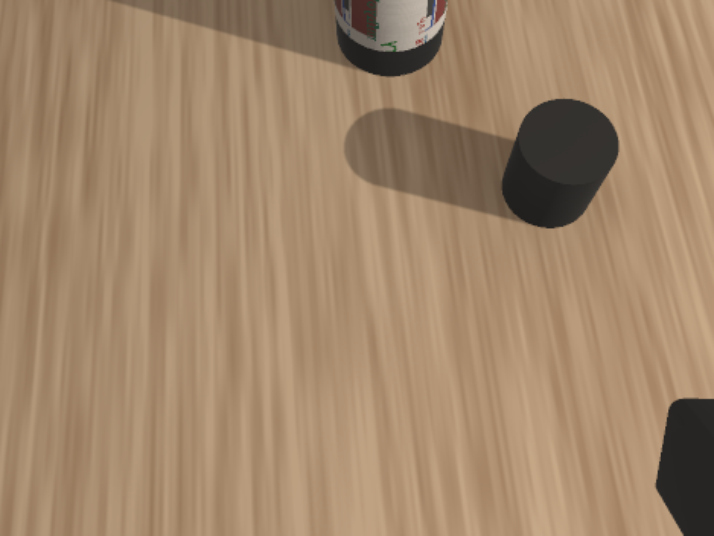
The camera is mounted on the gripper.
1. Please determine how far apart the cylinder at (559, 162) and pixel (649, 183) are.
1: 0.05 metres
2: 0.03 metres
1: 0.05 metres
2. Check whether the distance from the camera to pixel (460, 26) is below 0.1 metres.
1: Yes
2: No
2: No
3. Need depth of pixel (649, 183) from the camera.
1: 0.26 metres
2: 0.44 metres
1: 0.26 metres
4. the depth at the cylinder at (559, 162)?
1: 1.76 metres
2: 0.23 metres
3: 0.45 metres
4: 0.89 metres
2: 0.23 metres
5. In this picture, how far from the camera is pixel (568, 142)?
1: 0.23 metres
2: 0.12 metres
1: 0.23 metres
6. Looking at this photo, what's the depth of pixel (125, 244)?
1: 0.26 metres
2: 0.14 metres
1: 0.26 metres
